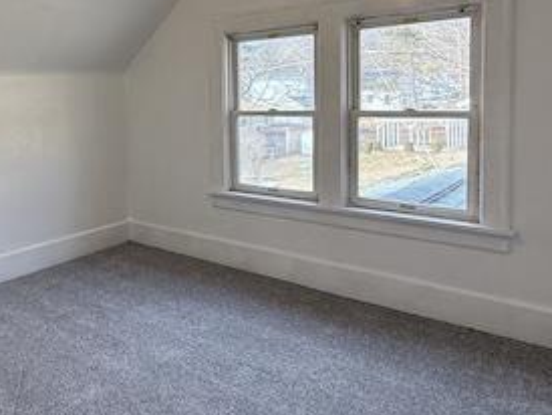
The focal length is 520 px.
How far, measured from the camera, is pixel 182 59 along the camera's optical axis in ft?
12.7

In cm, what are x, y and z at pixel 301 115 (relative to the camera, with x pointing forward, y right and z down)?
(365, 13, -64)

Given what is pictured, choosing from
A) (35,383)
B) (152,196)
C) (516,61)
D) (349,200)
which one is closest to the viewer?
(35,383)

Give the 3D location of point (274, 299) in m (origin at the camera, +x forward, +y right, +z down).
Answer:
(3.49, -0.06, 0.55)

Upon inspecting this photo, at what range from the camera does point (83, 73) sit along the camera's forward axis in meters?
3.79

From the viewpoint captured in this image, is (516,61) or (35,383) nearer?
(35,383)

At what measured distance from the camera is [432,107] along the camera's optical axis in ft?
10.7

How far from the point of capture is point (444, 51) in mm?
3161

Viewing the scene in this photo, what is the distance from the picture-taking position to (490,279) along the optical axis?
10.6ft

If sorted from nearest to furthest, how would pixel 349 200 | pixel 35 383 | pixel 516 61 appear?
1. pixel 35 383
2. pixel 516 61
3. pixel 349 200

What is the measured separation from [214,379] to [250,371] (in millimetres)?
189

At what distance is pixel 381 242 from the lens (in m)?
3.49

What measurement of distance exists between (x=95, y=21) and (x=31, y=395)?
2415 millimetres

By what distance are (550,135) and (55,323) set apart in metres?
2.74

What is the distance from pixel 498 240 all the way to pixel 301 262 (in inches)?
45.0

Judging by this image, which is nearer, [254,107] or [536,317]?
[536,317]

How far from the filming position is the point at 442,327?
329 cm

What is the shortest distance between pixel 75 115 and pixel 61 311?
1575mm

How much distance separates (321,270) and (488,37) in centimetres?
168

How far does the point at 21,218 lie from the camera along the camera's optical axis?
11.4ft

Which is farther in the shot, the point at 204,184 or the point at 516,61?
the point at 204,184

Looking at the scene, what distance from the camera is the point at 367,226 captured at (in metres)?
3.50

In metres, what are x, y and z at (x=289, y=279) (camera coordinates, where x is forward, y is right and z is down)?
(3.80, 0.03, 0.46)
